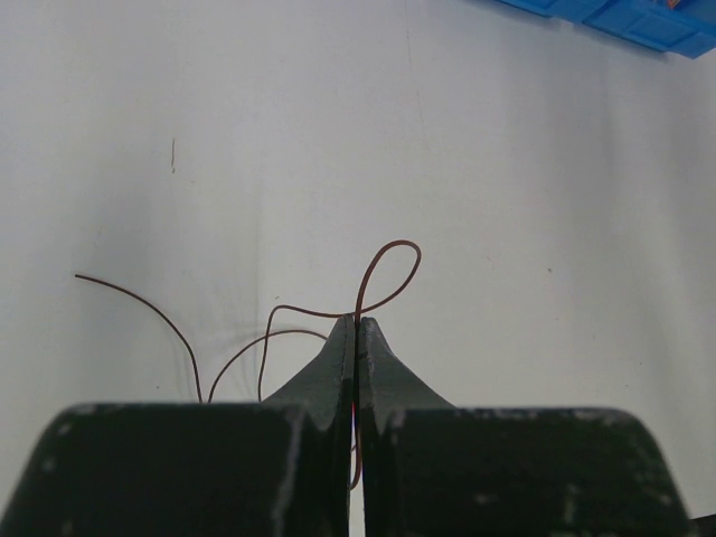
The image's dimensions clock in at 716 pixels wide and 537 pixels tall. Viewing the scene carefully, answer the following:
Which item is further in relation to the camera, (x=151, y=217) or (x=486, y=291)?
(x=486, y=291)

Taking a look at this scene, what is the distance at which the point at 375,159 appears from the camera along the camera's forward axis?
0.354m

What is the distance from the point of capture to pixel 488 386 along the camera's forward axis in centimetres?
36.7

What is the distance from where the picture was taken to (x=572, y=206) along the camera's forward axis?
1.388 feet

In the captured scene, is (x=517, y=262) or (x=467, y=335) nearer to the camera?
(x=467, y=335)

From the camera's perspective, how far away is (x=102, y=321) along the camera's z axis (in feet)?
0.902

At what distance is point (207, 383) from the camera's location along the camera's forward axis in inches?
11.50

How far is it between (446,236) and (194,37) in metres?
0.247

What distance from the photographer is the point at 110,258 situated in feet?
0.921

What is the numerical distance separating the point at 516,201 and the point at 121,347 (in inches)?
13.42

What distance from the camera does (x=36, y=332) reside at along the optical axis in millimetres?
262

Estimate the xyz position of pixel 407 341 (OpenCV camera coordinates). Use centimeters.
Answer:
(3.7, 6.1, 34.6)

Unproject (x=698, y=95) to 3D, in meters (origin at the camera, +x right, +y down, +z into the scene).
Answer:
(0.406, -0.203, 0.518)

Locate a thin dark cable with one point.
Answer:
[386, 274]

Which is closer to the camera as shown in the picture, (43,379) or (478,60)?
(43,379)

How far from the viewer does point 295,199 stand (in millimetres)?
327

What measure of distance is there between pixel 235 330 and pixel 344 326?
0.631 ft
